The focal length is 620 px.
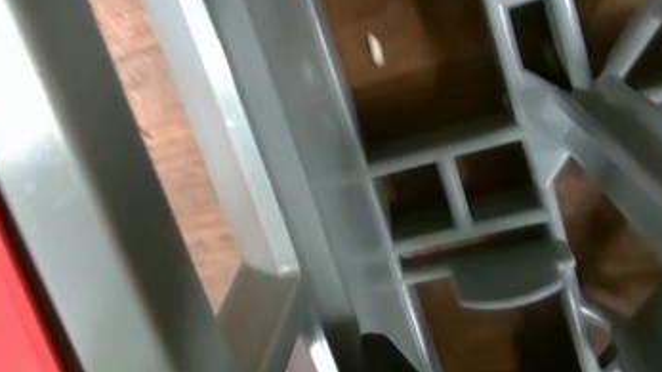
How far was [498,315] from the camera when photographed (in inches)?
6.12

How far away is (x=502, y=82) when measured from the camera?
0.138 meters

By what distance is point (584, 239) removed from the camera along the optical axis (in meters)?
0.143

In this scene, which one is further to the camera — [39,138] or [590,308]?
[590,308]

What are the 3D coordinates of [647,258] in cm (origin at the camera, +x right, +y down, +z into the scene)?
(6.8, 1.5, 14.1)

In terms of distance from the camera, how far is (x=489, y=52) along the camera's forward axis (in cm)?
13.6

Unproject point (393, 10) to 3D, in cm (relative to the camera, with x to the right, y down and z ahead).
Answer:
(1.4, -3.9, 13.6)

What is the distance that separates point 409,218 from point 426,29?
0.140 ft

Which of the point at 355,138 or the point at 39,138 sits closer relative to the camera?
the point at 39,138

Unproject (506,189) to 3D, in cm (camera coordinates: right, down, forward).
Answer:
(3.8, 0.0, 14.1)

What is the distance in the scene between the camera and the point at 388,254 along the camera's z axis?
0.144m

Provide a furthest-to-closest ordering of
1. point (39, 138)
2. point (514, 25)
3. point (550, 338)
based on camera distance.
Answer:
point (550, 338), point (514, 25), point (39, 138)

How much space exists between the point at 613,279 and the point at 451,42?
0.209ft

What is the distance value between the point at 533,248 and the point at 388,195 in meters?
0.033

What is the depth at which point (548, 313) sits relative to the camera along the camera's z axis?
150 mm

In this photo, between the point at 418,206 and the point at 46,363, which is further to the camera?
the point at 46,363

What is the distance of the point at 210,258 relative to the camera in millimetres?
165

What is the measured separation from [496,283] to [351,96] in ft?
0.172

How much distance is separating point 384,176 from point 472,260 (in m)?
0.027

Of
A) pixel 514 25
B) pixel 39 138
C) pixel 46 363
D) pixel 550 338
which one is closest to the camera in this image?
pixel 39 138

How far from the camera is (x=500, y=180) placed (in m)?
0.141

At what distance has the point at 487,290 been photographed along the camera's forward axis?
14.2cm

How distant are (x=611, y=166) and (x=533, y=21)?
0.113 ft
